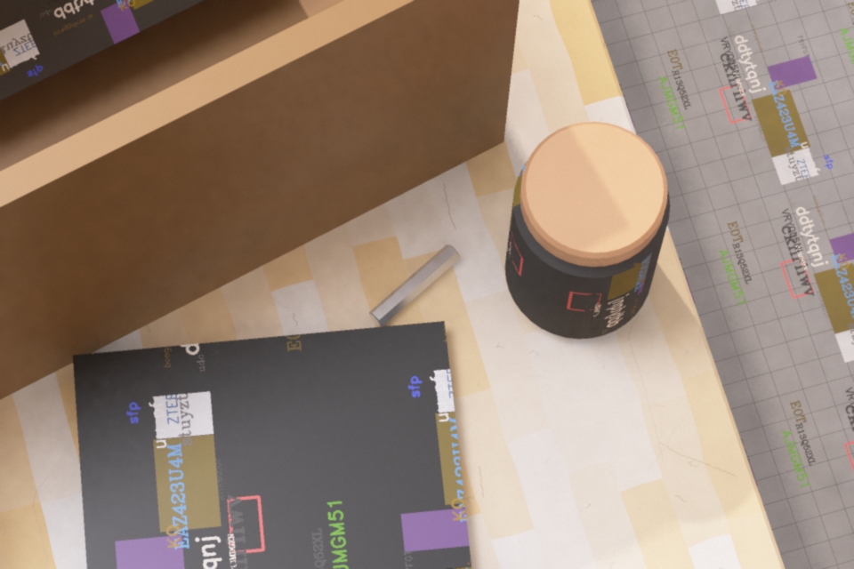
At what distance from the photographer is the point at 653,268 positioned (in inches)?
53.44

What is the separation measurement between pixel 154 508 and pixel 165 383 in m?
0.06

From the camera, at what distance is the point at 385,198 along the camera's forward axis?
1.42 m

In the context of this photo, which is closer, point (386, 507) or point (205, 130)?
point (205, 130)

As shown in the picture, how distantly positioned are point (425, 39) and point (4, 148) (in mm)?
264

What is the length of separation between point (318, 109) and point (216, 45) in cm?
18.8

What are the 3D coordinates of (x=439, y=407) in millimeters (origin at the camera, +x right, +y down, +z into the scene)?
(6, 57, 1380)

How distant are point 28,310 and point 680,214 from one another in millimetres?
1069

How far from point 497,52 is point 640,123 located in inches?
40.00

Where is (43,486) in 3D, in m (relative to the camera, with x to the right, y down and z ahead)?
(-0.178, 0.094, 1.377)

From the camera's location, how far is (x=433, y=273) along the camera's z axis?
1407mm

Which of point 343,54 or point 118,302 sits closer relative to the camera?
point 343,54

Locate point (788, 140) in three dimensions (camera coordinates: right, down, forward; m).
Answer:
(0.284, -0.113, 2.328)

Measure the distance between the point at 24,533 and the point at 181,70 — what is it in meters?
0.24

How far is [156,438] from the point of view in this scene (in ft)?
4.50

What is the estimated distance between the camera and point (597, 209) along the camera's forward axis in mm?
1306

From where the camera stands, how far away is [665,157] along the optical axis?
2322 mm

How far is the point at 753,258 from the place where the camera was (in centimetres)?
229.5

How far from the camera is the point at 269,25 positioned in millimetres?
1453

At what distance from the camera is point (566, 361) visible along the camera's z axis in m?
1.40
